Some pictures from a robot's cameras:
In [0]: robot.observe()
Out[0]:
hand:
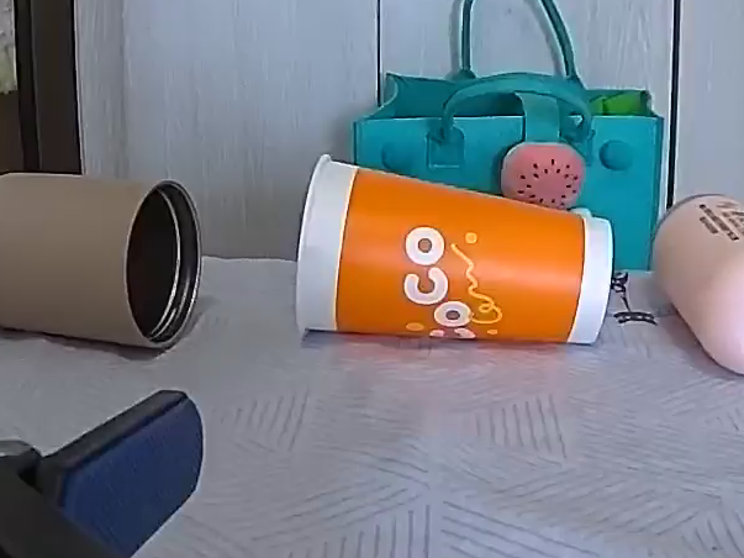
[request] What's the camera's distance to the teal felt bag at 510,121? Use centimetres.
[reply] The camera sees the teal felt bag at 510,121 at a depth of 85.2 centimeters.
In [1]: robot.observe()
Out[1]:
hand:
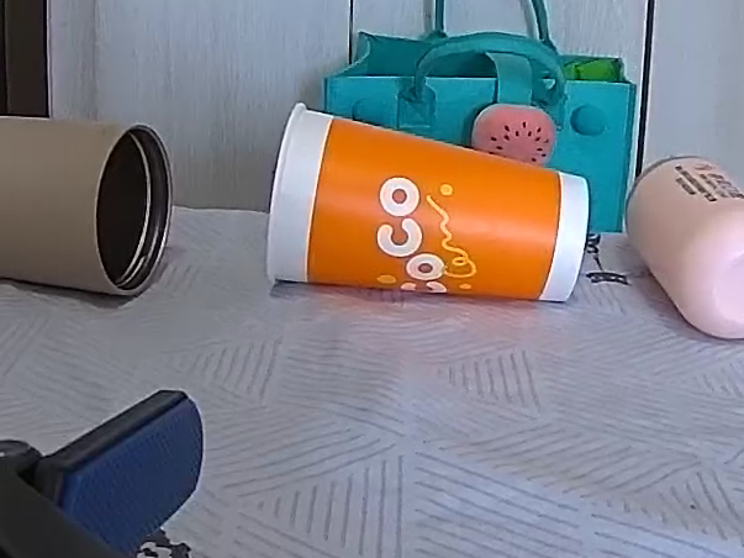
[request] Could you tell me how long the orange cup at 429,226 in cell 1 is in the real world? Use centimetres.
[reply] Taking its longest dimension, the orange cup at 429,226 in cell 1 measures about 13.5 centimeters.
